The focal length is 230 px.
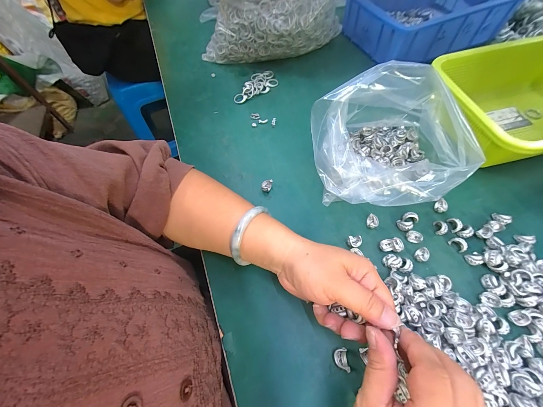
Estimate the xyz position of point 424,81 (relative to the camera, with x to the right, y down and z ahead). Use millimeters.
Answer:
(148, -118, 224)

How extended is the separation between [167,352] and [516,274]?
0.35m

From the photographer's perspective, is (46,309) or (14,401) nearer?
(14,401)

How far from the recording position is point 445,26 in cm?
41.9

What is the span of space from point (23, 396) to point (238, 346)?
169 mm

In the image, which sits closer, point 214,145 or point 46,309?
point 46,309

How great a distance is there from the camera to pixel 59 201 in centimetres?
16.1

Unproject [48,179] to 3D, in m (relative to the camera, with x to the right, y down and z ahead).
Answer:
(-0.157, -0.017, 0.163)

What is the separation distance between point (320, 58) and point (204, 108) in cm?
28.0

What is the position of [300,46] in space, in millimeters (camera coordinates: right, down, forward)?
(57, -306, 451)

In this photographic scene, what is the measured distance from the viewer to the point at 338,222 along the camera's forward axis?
312 millimetres

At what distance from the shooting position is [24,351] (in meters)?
0.12

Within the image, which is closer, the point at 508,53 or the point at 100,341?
the point at 100,341

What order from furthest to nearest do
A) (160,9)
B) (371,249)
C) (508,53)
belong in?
(160,9), (508,53), (371,249)

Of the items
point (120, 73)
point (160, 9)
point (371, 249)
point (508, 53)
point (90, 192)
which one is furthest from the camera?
point (120, 73)

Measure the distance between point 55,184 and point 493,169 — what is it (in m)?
0.51

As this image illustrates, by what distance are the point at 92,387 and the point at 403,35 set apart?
58.9cm

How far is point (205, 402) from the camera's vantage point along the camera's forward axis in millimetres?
182

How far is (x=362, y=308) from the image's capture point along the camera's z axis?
0.18 metres

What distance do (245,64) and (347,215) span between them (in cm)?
39.8

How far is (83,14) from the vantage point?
2.282ft

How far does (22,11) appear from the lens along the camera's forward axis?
111.2 cm

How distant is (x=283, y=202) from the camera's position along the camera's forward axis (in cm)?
33.4
